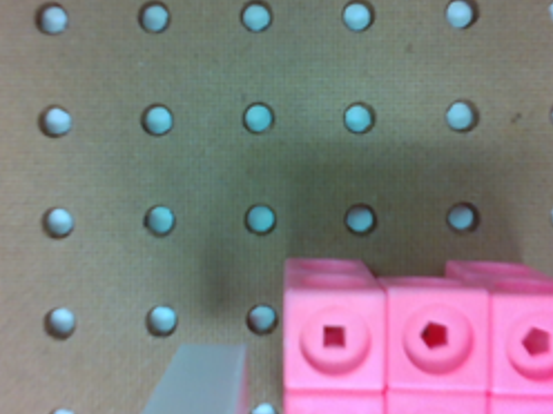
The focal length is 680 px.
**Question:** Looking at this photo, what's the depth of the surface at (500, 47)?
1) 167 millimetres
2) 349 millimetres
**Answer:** 1)

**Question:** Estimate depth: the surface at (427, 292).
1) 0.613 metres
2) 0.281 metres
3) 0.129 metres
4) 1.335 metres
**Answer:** 3)

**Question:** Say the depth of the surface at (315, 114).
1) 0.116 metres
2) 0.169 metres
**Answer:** 2)

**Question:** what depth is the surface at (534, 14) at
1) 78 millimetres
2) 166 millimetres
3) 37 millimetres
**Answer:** 2)

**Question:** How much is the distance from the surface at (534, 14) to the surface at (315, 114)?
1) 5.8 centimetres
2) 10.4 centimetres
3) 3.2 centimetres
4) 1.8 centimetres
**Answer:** 1)

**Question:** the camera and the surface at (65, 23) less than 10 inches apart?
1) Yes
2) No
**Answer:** 1)

